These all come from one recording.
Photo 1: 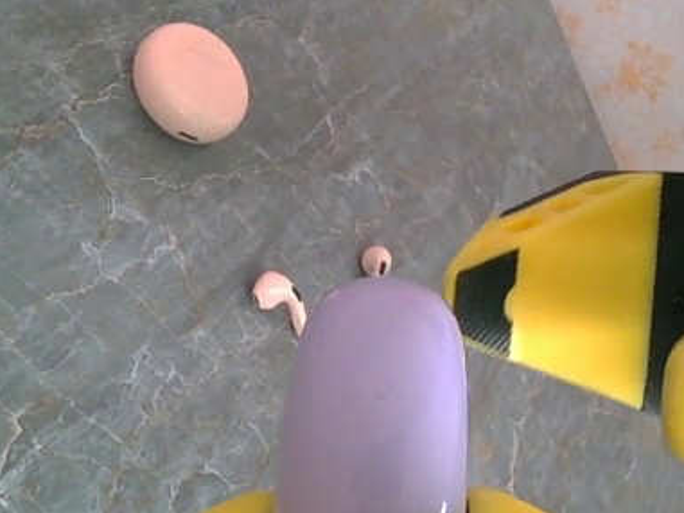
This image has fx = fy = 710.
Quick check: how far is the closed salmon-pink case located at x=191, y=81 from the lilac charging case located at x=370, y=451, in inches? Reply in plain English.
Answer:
Taking depth into account, the closed salmon-pink case located at x=191, y=81 and the lilac charging case located at x=370, y=451 are 9.5 in apart.
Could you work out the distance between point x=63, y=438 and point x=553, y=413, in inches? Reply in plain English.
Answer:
The real-world distance between point x=63, y=438 and point x=553, y=413 is approximately 12.1 in.
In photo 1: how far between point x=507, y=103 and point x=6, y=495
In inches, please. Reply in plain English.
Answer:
The actual distance between point x=507, y=103 and point x=6, y=495 is close to 16.5 in.
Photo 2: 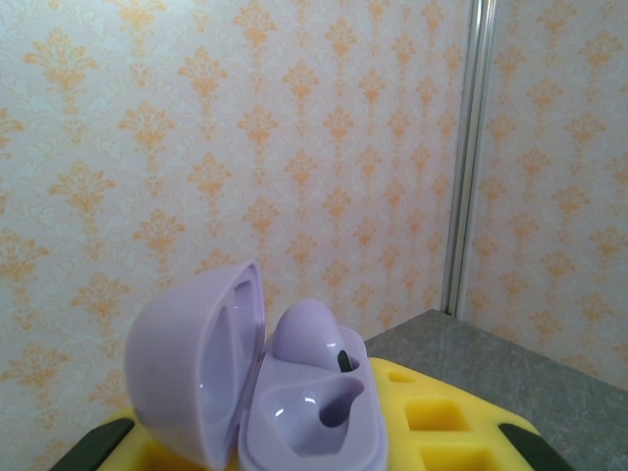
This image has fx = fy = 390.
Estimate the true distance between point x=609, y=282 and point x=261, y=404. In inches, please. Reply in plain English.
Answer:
The straight-line distance between point x=609, y=282 and point x=261, y=404 is 31.3 in.
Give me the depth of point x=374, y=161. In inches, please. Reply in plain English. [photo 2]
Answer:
The range from the camera to point x=374, y=161 is 26.1 in.
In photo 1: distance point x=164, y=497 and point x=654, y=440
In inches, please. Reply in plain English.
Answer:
The distance separating point x=164, y=497 and point x=654, y=440 is roughly 16.3 in.
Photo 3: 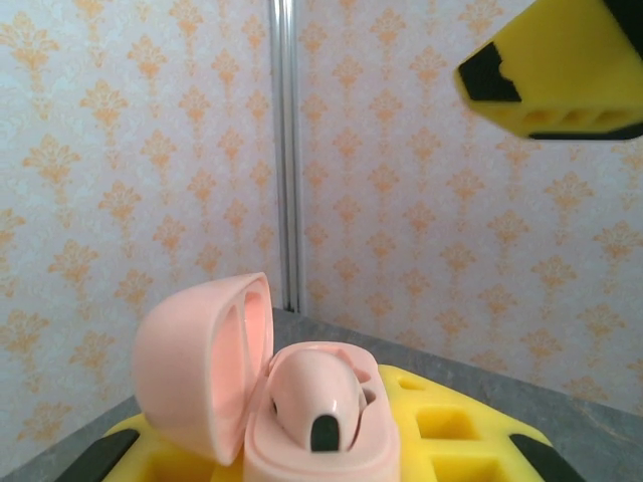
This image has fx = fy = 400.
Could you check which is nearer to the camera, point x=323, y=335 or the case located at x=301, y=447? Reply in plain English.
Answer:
Of point x=323, y=335 and the case located at x=301, y=447, the lower depth value goes to the case located at x=301, y=447.
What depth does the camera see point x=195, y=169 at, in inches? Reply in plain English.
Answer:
Measured from the camera, point x=195, y=169 is 24.4 in away.
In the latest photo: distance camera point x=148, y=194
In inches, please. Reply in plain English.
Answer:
Along the camera's viewing axis, point x=148, y=194 is 21.9 in out.
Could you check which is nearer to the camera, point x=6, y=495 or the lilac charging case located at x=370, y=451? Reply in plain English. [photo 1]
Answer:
For point x=6, y=495 versus the lilac charging case located at x=370, y=451, closer to the camera is the lilac charging case located at x=370, y=451.
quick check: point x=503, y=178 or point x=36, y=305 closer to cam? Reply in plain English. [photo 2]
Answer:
Of point x=503, y=178 and point x=36, y=305, nearest the camera position is point x=36, y=305.
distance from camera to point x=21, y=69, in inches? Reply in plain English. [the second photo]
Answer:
Measured from the camera, point x=21, y=69 is 13.8 in away.
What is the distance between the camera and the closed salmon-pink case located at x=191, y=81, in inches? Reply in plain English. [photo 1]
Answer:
Looking through the camera, the closed salmon-pink case located at x=191, y=81 is about 11.1 in away.
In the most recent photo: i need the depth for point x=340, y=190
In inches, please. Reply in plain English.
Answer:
The depth of point x=340, y=190 is 29.8 in.
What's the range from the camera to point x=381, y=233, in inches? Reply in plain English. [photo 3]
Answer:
Point x=381, y=233 appears at a camera distance of 28.9 in.
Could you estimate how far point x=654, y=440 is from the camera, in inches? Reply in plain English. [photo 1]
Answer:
The distance between the lens and point x=654, y=440 is 20.7 in.
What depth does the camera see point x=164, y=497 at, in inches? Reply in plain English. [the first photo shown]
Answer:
The photo places point x=164, y=497 at a depth of 9.6 in.
